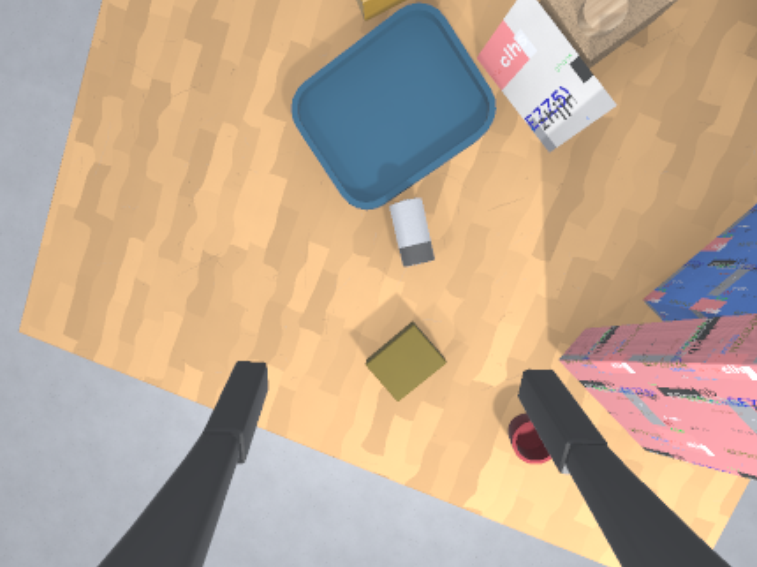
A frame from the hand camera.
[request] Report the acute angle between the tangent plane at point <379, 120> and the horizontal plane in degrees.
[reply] 0
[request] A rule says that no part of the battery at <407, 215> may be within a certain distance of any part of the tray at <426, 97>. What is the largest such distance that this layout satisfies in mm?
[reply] 5
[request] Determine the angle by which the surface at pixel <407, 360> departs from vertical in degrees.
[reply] 90
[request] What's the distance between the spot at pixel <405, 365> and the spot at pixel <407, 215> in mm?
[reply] 119
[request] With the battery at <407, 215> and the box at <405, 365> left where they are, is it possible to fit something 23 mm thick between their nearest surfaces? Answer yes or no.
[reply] Yes.
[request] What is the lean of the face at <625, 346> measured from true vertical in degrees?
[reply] 0
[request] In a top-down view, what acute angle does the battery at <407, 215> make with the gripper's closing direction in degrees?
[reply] 75
